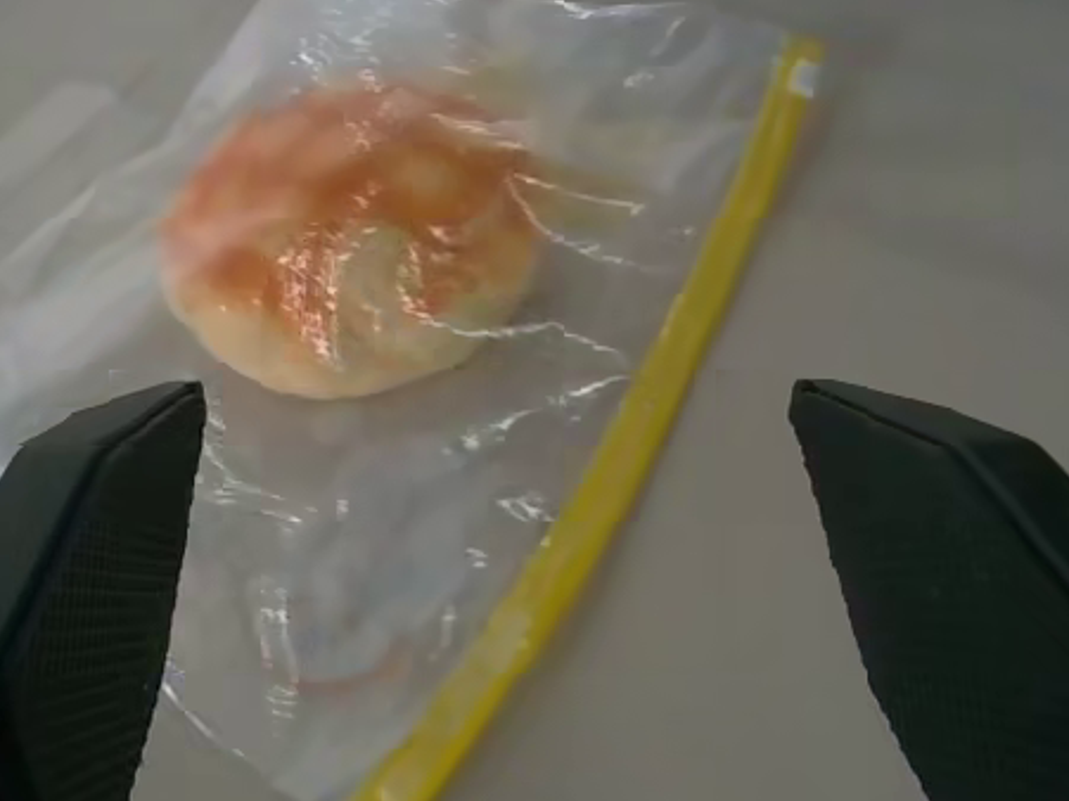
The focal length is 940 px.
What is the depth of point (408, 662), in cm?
16.8
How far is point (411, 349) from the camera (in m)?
0.198
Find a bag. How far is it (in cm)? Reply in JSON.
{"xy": [420, 226], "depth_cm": 20.8}
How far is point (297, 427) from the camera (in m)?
0.196
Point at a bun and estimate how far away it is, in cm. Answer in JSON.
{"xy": [351, 242], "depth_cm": 20.8}
